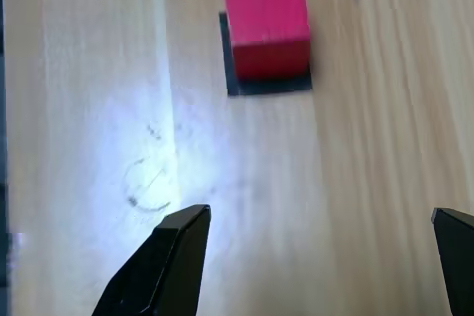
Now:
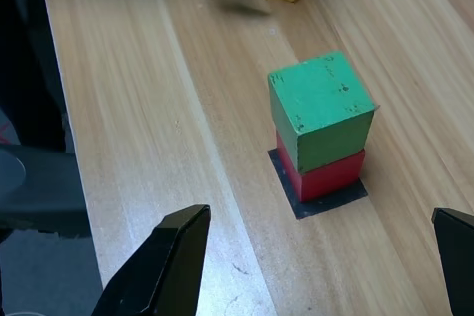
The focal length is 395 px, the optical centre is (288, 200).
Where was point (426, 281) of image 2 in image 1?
[340, 196]
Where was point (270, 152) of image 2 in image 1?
[221, 14]
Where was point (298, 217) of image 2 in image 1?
[230, 94]
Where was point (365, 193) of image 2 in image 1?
[309, 87]
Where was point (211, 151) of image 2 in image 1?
out of view
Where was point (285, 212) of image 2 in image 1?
[218, 85]
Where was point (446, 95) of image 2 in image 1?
[441, 3]
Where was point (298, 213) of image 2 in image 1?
[231, 89]
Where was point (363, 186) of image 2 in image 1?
[310, 78]
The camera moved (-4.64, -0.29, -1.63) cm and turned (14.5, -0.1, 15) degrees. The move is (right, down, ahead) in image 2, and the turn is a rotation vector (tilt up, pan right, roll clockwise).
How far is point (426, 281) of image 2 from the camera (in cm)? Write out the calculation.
Same point in image 1: (340, 196)
Lens distortion: small
Corrected for the turn = (340, 196) rotated by (-14.5, 0.1, -15) degrees = (352, 283)
Parallax in x = 352 - 426 = -74 px
Pixels from centre = 352 - 288 = 64 px
Depth = (focal length * move right - pixels from centre * move ahead) / parallax = (395 * (-4.64) - 64 * (-1.63)) / (-74) = (-1832.8 - (-104.32)) / (-74) = -1728.48 / (-74) = 23.4 cm
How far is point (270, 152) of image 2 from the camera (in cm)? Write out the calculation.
Same point in image 1: (221, 14)
Lens distortion: small
Corrected for the turn = (221, 14) rotated by (-14.5, 0.1, -15) degrees = (197, 145)
Parallax in x = 197 - 270 = -73 px
Pixels from centre = 197 - 288 = -91 px
Depth = (focal length * move right - pixels from centre * move ahead) / parallax = (395 * (-4.64) - (-91) * (-1.63)) / (-73) = (-1832.8 - 148.33) / (-73) = -1981.13 / (-73) = 27.1 cm
